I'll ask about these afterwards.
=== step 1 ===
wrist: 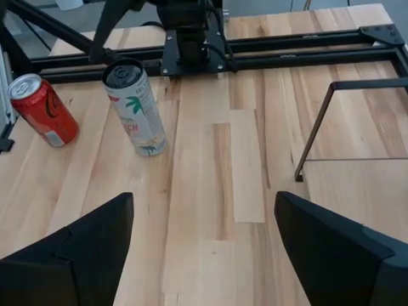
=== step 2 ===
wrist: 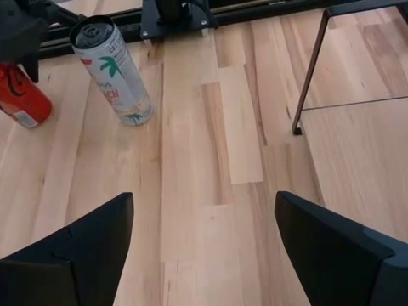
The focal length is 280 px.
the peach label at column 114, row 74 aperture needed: 0.054 metres
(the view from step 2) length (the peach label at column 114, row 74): 0.159 metres
